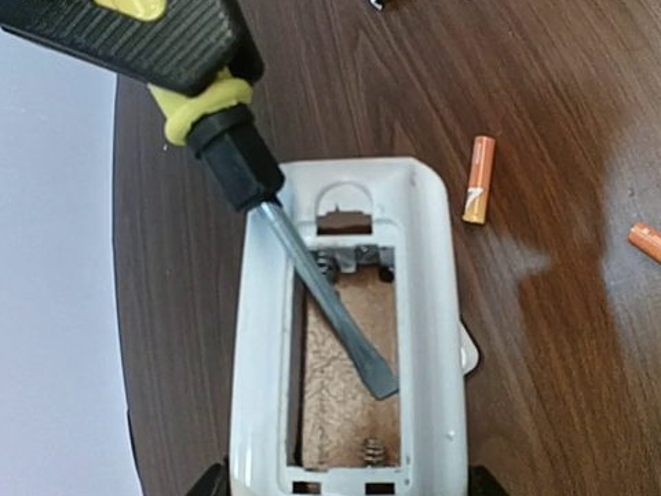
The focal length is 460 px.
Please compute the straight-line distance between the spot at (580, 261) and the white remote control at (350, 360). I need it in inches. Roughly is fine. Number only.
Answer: 6
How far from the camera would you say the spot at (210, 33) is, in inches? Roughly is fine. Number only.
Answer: 3
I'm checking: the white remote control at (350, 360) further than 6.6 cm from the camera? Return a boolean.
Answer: true
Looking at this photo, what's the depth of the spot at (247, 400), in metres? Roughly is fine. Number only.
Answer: 0.09
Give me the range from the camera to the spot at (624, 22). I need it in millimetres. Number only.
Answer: 174
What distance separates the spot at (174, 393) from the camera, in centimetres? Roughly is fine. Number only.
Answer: 41
